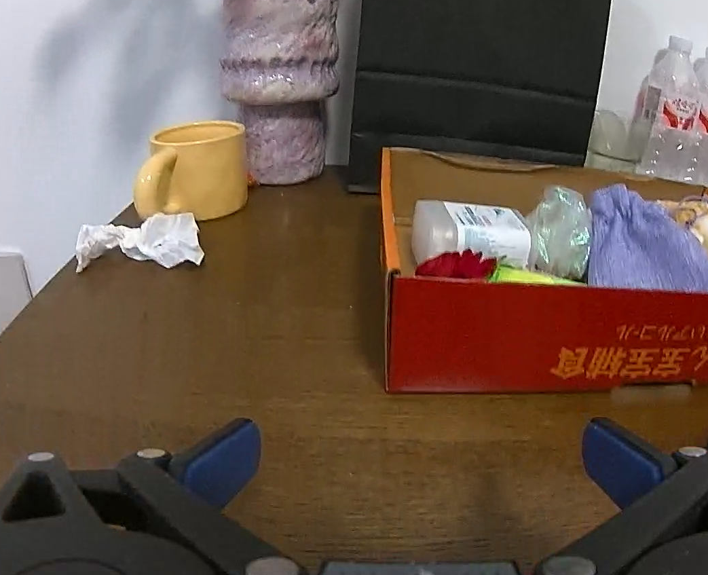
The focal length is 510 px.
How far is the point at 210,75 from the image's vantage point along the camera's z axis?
1.968ft

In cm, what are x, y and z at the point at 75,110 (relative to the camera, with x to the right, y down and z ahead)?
(-41.5, -25.5, 62.8)

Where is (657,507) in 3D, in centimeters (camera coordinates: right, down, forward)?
(4.9, 3.7, 6.7)

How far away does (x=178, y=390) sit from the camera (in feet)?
0.866

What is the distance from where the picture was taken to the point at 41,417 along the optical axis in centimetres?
23.7

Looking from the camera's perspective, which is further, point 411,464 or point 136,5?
point 136,5

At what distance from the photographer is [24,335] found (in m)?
0.301

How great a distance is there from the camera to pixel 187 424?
242 mm

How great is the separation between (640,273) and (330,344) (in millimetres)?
220

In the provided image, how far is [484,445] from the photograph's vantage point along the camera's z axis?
231 mm

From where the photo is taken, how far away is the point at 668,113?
518 mm

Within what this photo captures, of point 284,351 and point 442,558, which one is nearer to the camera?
point 442,558

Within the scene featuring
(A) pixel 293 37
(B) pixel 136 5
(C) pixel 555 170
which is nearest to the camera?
(C) pixel 555 170

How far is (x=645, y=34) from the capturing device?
520mm

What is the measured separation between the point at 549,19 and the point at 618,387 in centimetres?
37.8

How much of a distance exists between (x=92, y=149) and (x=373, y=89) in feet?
1.440

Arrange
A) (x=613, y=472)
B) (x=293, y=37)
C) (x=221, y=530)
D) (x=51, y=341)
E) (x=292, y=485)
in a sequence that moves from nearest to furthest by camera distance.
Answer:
(x=221, y=530) < (x=613, y=472) < (x=292, y=485) < (x=51, y=341) < (x=293, y=37)

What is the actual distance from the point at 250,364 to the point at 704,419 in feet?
0.876

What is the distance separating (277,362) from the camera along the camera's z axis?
28.7 cm

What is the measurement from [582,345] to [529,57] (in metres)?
0.348

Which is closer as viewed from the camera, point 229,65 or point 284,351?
point 284,351

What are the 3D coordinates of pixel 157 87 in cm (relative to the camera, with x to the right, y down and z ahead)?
(-27.2, -26.6, 61.1)

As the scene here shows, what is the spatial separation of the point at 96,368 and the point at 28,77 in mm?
598
